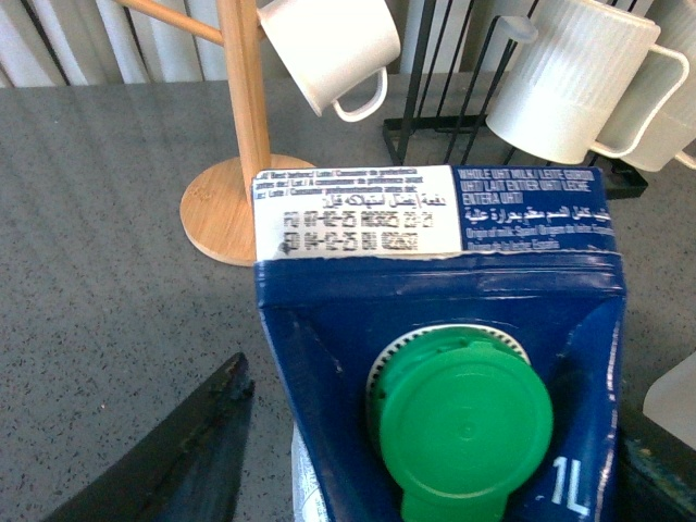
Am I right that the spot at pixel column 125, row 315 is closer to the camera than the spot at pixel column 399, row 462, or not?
no
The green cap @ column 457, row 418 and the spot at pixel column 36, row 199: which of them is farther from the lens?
the spot at pixel column 36, row 199
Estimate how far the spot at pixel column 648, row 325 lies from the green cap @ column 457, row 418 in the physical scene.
317mm
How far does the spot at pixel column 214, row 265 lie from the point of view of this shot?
323mm
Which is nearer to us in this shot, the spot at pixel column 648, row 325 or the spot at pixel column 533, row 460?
the spot at pixel column 533, row 460
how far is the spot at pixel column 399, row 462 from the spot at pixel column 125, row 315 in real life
270mm
